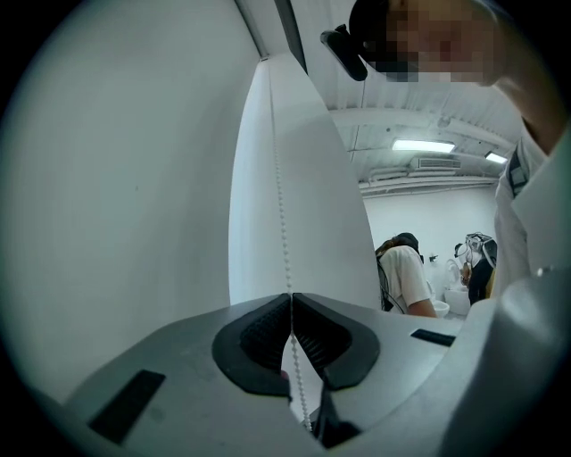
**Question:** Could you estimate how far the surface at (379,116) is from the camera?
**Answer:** 1030 millimetres.

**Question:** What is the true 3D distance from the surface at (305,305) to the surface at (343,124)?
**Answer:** 1661 millimetres.

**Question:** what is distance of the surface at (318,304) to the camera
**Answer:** 77 millimetres.

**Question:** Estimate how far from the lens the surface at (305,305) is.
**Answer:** 80 millimetres.

